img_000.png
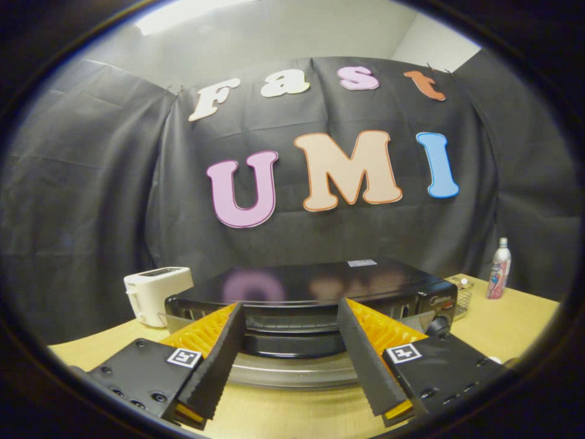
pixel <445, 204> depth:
591 millimeters
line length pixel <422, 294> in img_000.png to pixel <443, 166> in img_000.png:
717 millimeters
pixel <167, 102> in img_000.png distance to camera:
848 millimeters
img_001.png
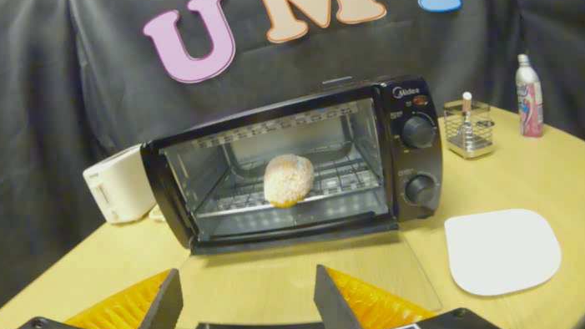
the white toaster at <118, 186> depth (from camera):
504 millimeters
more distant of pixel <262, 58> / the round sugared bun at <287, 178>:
pixel <262, 58>
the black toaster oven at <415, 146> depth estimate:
262 millimeters
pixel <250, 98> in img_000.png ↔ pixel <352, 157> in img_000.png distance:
598 millimeters
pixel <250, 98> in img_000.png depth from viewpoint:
778 millimeters
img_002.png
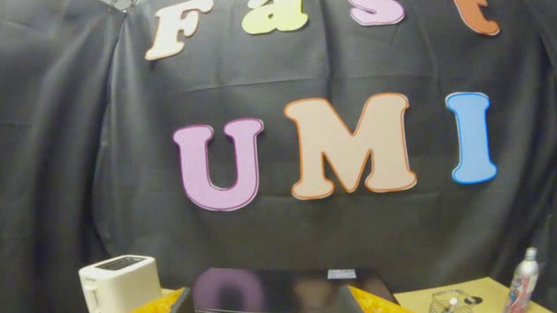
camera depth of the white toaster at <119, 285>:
520 millimeters
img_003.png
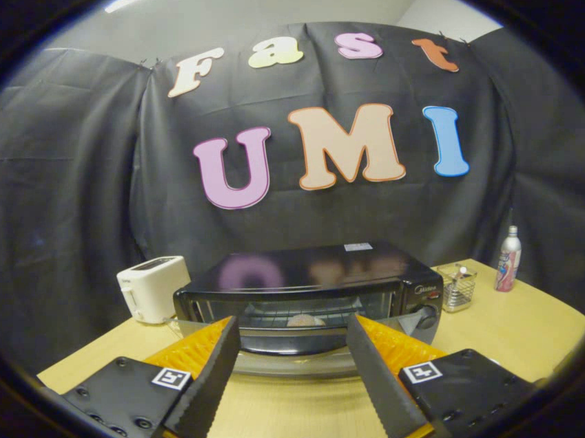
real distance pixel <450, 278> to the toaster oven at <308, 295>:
375 millimeters
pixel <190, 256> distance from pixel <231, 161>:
447 millimeters
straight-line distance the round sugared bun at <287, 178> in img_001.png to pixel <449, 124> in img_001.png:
418 millimeters
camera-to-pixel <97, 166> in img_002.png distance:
941 millimeters
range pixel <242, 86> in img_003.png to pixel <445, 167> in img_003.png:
832 millimeters
